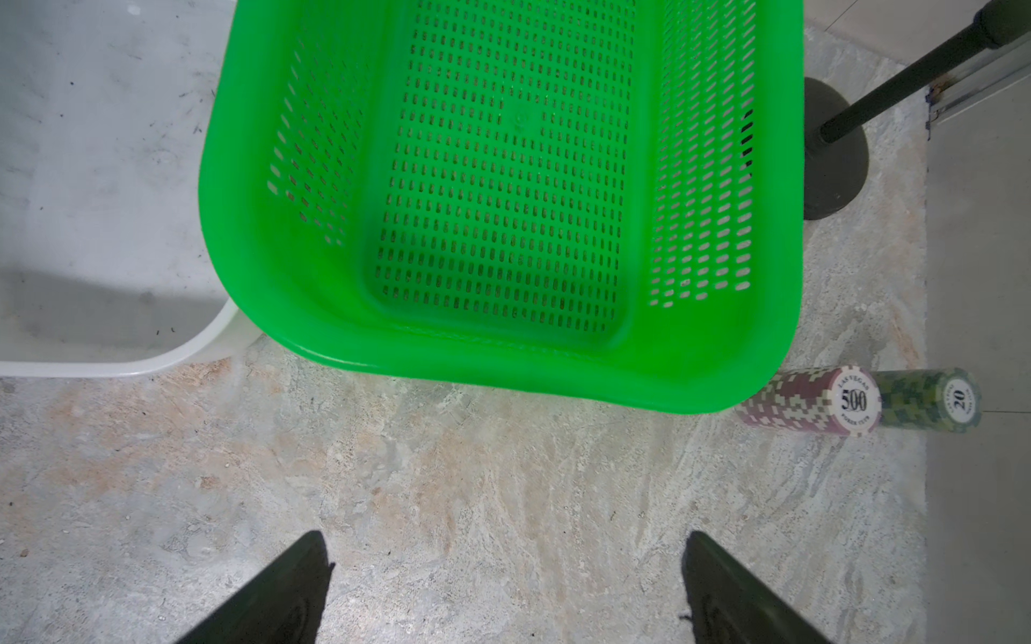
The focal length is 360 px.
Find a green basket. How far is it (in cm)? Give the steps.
Location: (557, 368)
Endpoints: (200, 211), (803, 211)
Size in the image = 803 - 200 = 603 px
Actual size ~ 26.9 cm
Distance = focal length * actual size / size in the image = 360 * 26.9 / 603 = 16.1 cm
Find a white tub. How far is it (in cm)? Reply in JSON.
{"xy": [84, 167], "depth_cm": 21.1}
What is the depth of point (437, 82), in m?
0.256
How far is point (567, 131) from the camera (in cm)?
27.1
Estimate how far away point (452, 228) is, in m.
0.246
